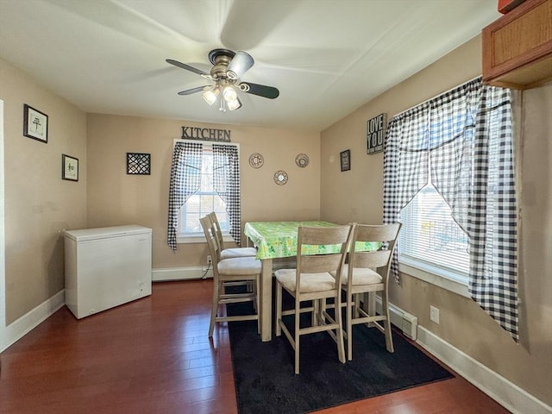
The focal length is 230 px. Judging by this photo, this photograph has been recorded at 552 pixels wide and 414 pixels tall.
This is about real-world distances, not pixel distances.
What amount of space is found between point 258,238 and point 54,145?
2.47 m

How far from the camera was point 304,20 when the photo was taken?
148 centimetres

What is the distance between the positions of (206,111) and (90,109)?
1.49 metres

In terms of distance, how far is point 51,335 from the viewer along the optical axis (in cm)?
208

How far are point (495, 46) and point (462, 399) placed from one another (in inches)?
79.9

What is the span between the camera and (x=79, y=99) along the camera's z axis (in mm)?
2730

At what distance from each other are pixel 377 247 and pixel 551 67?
5.05 feet

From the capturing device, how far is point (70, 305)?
8.13 feet

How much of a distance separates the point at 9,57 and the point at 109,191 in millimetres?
1707

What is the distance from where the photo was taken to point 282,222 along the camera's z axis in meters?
3.59

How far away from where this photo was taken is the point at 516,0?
1.08 m

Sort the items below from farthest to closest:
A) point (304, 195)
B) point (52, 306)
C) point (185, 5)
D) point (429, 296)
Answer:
point (304, 195) > point (52, 306) > point (429, 296) > point (185, 5)

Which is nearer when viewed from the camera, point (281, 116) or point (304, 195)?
point (281, 116)

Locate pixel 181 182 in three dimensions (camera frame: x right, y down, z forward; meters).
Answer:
(-1.38, -0.36, 3.43)

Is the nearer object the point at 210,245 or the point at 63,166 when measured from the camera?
the point at 210,245

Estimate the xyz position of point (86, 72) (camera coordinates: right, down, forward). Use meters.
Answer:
(-1.73, -1.23, 2.14)

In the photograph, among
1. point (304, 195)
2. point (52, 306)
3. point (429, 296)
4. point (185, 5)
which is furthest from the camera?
point (304, 195)

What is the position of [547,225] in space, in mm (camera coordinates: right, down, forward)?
(1467, 100, 1267)

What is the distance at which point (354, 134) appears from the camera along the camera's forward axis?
9.86 ft

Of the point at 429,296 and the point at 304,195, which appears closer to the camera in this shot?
the point at 429,296

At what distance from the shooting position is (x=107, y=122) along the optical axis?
3.24 meters

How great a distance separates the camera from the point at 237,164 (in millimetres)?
3633

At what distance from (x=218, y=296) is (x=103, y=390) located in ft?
3.03
